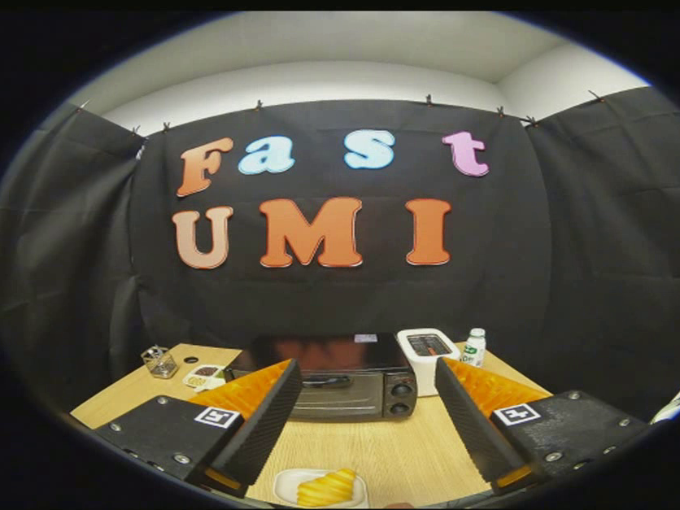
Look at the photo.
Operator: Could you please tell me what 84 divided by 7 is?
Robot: 84 divided by 7 is 12.
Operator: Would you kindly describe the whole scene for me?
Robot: Two dark gripper jaws with orange inner parts and printed markers reach in over a table holding a toaster oven, a white appliance, a bottle and a yellow food-like item on a white dish. Behind them hangs a black cloth with large colourful letters reading "Fast UMI". The view is rounded, as if taken through a fisheye lens.
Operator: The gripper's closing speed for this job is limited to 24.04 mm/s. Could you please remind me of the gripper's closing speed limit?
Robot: 24.04 mm/s
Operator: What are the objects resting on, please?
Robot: They are resting on a light wooden tabletop.
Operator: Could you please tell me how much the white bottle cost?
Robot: Sorry, the photo can't show its price.
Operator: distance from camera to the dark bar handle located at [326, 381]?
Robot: That's 46.6 cm.
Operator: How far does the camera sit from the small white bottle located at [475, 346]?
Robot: 53.2 cm from the camera.
